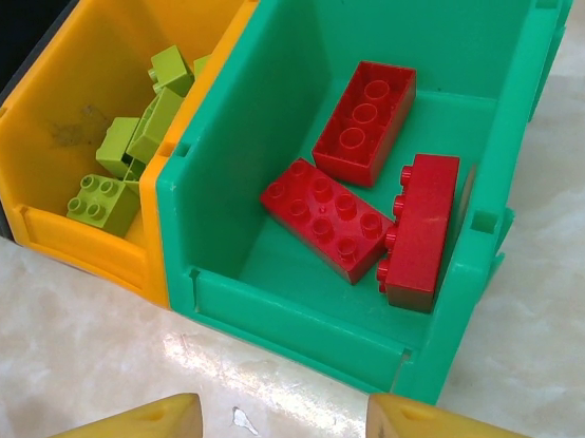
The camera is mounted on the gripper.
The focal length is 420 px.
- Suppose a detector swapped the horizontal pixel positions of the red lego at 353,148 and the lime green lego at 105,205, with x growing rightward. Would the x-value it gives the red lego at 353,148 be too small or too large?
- Too small
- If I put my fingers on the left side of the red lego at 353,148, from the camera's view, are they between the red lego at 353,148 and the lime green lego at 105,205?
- Yes
